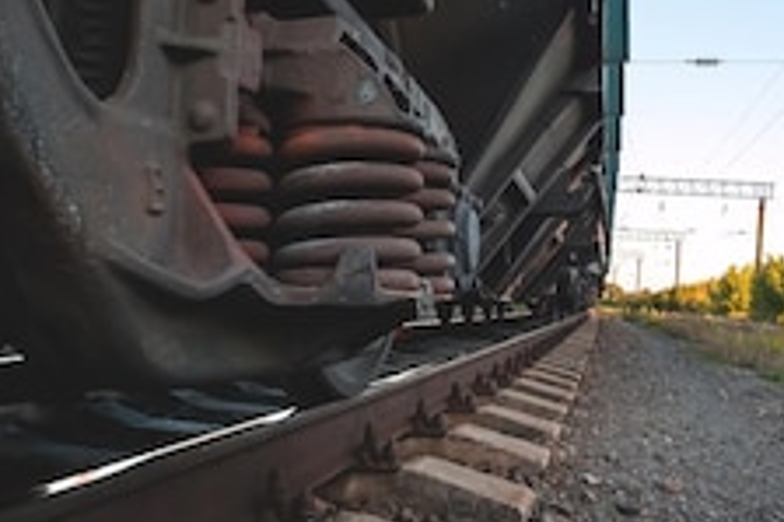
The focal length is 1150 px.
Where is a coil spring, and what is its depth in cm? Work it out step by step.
Pixel: (348, 204)
Opposite edges: (323, 282), (358, 127)
Size in the image = √((358 − 323)² + (282 − 127)²) = 159 px
Real size ≈ 22.0 cm
Distance from the camera = focal length × real size ÷ size in the image = 1150 × 22.0 ÷ 159 = 159.1 cm
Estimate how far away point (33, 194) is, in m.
1.17
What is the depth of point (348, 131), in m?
1.59
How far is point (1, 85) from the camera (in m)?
1.13
